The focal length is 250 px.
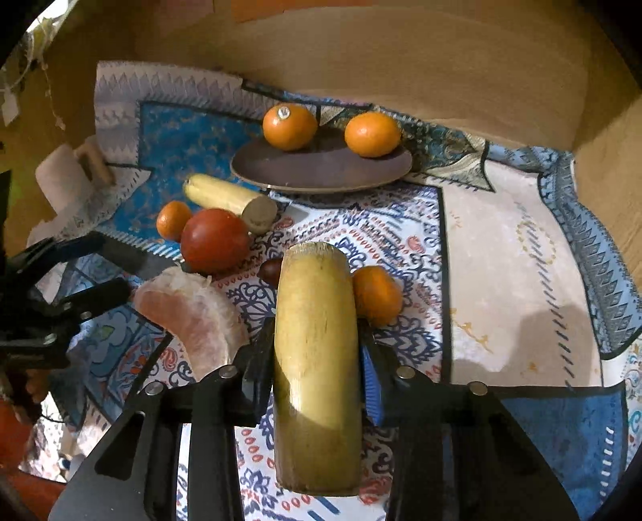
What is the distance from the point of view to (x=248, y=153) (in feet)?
0.869

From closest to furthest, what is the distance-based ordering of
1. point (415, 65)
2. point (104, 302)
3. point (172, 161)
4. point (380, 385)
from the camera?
point (380, 385) < point (104, 302) < point (415, 65) < point (172, 161)

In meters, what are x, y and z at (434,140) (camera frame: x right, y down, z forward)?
(0.156, -0.163, 0.266)

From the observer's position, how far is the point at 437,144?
270mm

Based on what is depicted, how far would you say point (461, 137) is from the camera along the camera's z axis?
0.775 feet

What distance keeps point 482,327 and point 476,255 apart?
0.216 feet

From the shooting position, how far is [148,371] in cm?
12.4

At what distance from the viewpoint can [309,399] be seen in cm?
7.8

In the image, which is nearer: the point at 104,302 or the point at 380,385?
the point at 380,385

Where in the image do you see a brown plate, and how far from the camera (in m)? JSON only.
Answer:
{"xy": [321, 168], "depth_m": 0.251}

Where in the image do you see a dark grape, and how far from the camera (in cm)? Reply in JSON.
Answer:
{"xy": [271, 271], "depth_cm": 16.0}

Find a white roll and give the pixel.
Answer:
(60, 176)

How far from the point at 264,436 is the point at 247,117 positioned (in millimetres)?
360

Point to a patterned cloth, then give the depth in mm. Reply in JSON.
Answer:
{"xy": [502, 261], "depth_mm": 160}

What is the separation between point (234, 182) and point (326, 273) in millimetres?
205

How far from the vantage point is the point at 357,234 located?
0.189m

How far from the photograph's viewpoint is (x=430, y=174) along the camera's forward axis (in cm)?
24.3

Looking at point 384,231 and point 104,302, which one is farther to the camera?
point 384,231

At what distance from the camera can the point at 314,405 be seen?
0.077 m

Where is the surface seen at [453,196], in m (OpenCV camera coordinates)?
(0.138, -0.068, 0.211)

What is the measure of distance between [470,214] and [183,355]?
26.0 cm
